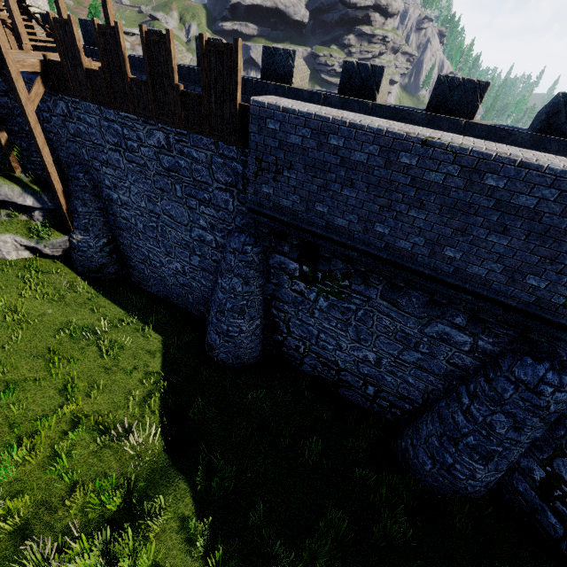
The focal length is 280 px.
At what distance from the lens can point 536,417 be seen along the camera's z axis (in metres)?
6.27

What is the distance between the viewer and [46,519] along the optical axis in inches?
241

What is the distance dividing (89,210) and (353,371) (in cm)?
1275

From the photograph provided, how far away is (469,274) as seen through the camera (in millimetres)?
5941

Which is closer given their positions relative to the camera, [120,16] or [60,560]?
[60,560]

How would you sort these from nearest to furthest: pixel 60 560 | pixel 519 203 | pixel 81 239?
pixel 519 203 < pixel 60 560 < pixel 81 239

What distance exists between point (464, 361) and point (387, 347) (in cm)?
198

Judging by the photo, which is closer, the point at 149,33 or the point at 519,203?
the point at 519,203

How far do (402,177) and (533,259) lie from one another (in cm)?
283

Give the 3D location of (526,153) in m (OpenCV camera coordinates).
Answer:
(4.20, -2.24, 4.89)

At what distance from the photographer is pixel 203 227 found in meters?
10.1

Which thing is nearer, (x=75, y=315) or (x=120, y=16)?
(x=75, y=315)

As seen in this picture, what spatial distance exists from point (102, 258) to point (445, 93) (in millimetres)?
14650

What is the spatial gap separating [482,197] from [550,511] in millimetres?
7704

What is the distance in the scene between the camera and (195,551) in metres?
5.95

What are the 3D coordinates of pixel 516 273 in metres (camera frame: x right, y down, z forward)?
(4.53, -0.20, 5.50)

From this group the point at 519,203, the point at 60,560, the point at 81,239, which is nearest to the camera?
the point at 519,203

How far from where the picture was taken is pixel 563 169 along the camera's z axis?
4.47 metres

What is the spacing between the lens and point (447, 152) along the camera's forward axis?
201 inches

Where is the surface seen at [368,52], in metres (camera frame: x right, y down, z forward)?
(22.58, -60.95, 74.88)

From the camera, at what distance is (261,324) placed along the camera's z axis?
10.6 meters

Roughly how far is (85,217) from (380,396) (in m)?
14.0

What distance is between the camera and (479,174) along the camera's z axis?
5.03 meters
